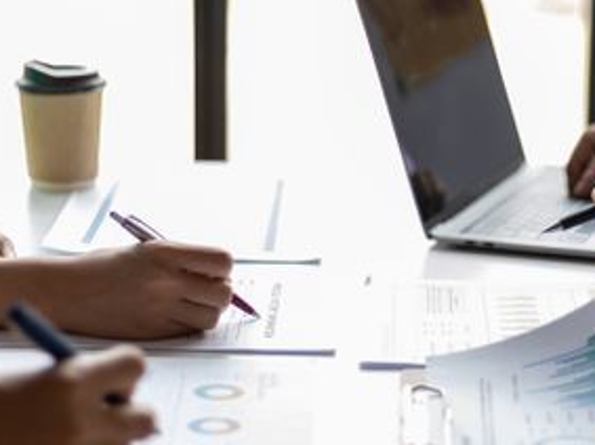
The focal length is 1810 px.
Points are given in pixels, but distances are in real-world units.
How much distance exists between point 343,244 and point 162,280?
40cm

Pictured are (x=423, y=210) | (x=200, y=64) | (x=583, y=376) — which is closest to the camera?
(x=583, y=376)

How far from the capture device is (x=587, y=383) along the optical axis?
1.29m

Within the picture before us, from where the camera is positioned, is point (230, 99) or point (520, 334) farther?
point (230, 99)

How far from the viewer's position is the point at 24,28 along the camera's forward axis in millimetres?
3215

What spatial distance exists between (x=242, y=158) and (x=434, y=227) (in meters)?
1.34

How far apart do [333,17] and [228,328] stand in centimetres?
176

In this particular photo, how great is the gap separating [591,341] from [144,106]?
1.92 m

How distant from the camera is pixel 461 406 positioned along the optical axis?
128cm

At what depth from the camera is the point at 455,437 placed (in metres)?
1.23

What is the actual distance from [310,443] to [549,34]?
1.97 m

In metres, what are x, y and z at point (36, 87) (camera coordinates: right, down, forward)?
(-0.29, -0.15, 2.04)

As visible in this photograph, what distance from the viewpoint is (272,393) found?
1335 mm

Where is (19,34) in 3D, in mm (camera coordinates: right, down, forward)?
(-483, -329, 3216)

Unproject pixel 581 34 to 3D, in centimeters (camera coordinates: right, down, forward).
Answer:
(49, -32, 308)

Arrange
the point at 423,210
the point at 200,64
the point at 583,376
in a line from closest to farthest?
the point at 583,376, the point at 423,210, the point at 200,64

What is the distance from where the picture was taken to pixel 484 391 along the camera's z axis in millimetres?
1300

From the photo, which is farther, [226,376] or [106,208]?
[106,208]

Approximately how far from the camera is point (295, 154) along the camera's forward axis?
320 centimetres

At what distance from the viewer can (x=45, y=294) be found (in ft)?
4.82

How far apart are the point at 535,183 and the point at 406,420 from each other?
0.81m

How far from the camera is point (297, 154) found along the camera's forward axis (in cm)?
320
